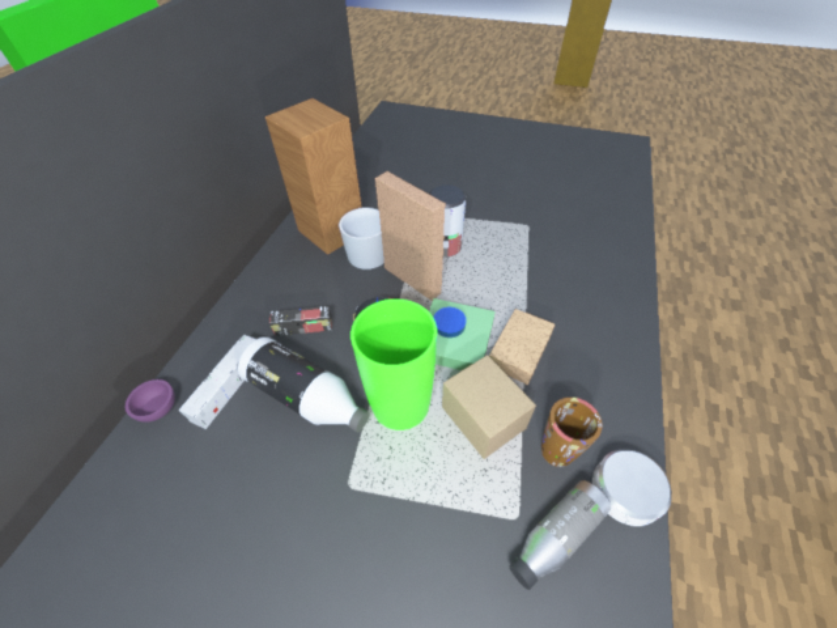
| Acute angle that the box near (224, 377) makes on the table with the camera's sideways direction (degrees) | 67 |
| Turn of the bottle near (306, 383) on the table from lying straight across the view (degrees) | 32 |
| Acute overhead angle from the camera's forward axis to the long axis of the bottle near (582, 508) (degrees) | 52 |
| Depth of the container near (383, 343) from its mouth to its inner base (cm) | 17.1 |
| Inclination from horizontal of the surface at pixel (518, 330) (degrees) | 0 |
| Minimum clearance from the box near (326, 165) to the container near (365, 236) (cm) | 1.2 |
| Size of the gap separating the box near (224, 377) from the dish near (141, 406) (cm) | 3.1 |
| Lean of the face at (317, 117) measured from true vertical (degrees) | 90 |
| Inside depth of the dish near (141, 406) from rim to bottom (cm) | 2.3 |
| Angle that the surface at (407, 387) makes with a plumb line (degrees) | 1 |
